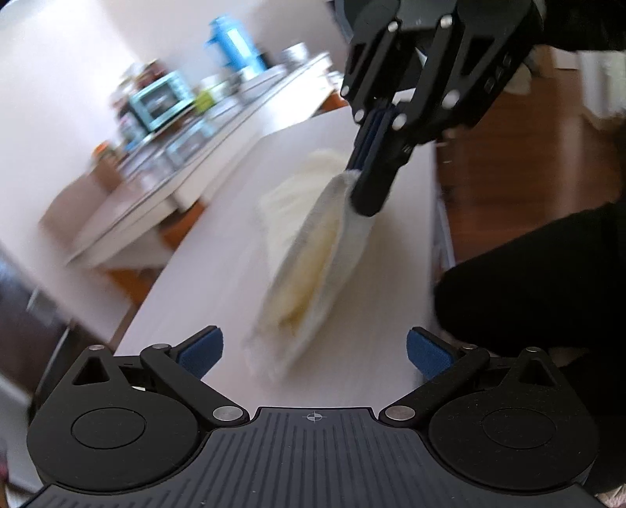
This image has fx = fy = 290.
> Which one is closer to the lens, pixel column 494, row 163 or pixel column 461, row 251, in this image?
pixel column 461, row 251
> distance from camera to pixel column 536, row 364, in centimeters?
7 cm
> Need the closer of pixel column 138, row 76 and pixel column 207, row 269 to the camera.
pixel column 207, row 269
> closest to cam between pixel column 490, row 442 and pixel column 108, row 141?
pixel column 490, row 442
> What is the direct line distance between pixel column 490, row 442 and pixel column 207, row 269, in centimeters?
35 cm
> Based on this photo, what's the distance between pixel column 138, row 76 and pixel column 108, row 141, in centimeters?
47 cm
